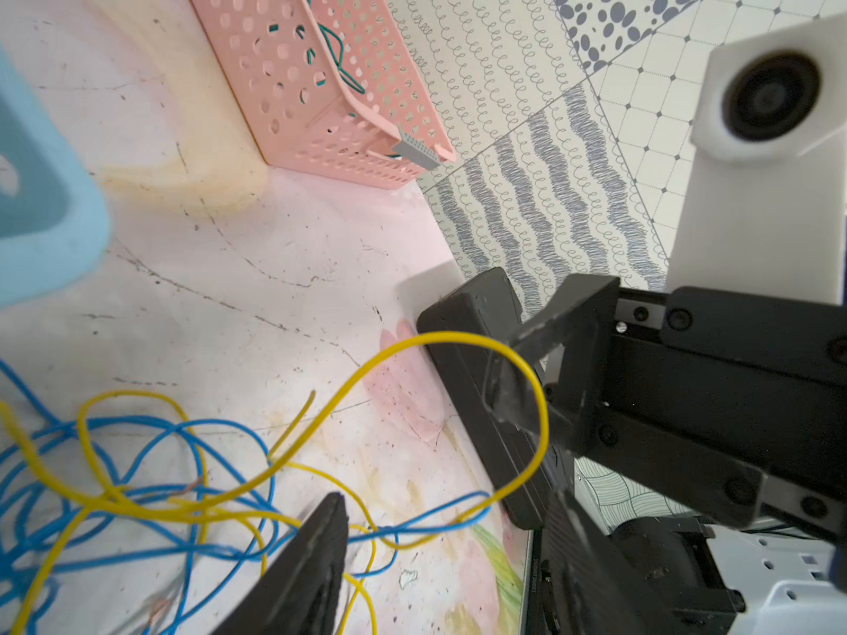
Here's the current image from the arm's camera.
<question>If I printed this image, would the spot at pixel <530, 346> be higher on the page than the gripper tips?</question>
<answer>yes</answer>
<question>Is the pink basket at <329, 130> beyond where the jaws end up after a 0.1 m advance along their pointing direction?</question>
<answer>yes</answer>
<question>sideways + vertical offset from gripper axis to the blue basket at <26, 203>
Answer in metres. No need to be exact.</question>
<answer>0.09 m to the left / 0.07 m up</answer>
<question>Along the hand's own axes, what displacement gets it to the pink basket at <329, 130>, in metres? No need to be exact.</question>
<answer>0.08 m to the left / 0.08 m up / 0.20 m forward</answer>
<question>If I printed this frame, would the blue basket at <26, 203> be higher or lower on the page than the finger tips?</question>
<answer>higher</answer>
